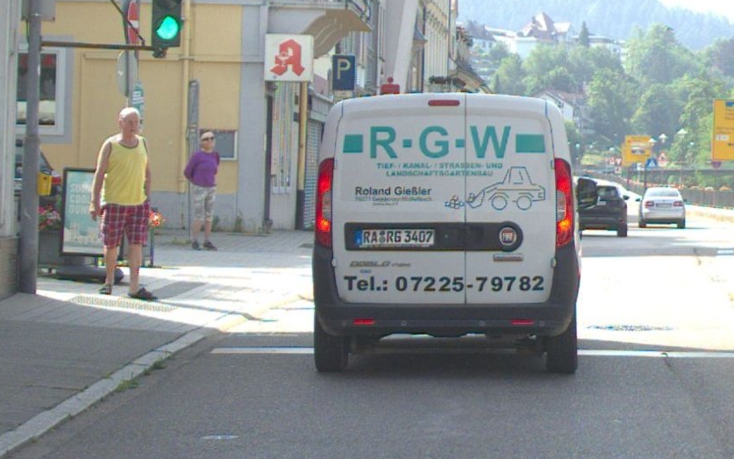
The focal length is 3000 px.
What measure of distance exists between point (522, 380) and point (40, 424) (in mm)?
4289

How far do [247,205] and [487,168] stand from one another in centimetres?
3357

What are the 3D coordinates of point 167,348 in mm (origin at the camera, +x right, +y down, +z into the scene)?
(-1411, 842, 21434)

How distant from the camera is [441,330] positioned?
62.5 feet

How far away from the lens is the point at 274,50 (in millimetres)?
52508

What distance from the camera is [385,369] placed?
19.9 meters

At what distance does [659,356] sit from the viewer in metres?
21.3

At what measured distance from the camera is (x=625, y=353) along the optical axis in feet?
71.0

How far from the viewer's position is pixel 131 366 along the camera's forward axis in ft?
64.6

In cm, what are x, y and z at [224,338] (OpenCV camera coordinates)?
(-109, 83, 2315)

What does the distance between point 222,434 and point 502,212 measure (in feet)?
12.6

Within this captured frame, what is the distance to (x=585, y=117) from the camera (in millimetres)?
19160

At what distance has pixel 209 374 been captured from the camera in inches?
770

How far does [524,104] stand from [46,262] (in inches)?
336

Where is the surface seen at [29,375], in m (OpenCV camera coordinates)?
(-2.07, 0.89, 18.54)

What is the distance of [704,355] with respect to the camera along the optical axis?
71.0 feet

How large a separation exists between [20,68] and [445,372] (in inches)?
316

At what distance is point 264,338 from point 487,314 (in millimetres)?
4418
